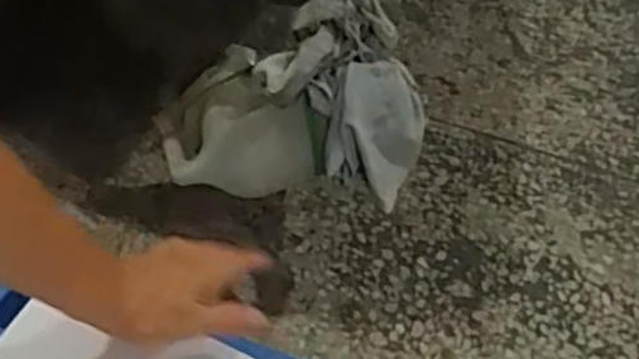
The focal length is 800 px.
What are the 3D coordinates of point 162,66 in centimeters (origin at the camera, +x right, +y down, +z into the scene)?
(-30.4, -22.0, 152.8)

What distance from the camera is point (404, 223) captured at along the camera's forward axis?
1.128 metres

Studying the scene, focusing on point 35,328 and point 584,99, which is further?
point 584,99

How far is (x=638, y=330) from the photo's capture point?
104.0 cm

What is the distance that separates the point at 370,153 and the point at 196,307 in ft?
1.190

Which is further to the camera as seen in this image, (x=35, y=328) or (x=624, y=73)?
(x=624, y=73)

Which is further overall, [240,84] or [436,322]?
[436,322]

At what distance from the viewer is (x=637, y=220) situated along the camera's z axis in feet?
3.813

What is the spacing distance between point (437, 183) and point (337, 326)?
0.288m

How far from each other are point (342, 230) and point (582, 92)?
1.740 feet

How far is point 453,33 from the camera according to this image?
4.719 ft

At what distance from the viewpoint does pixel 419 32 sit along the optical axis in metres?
1.429

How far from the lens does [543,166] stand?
4.020ft

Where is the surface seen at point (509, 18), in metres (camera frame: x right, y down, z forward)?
(0.360, -0.306, 1.501)

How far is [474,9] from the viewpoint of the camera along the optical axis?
4.956 ft

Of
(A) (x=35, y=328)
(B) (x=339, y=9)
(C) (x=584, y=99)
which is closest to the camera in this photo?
(A) (x=35, y=328)

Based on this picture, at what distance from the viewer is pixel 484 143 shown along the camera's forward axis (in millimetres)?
1248

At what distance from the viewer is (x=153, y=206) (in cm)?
111.3

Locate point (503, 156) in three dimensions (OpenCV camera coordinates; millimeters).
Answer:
(281, -38, 1230)

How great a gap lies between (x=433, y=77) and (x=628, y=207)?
37.6 centimetres

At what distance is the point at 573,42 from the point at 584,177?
1.131ft

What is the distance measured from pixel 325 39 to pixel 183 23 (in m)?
0.685

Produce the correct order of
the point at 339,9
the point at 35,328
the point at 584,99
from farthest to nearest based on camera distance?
the point at 584,99
the point at 339,9
the point at 35,328
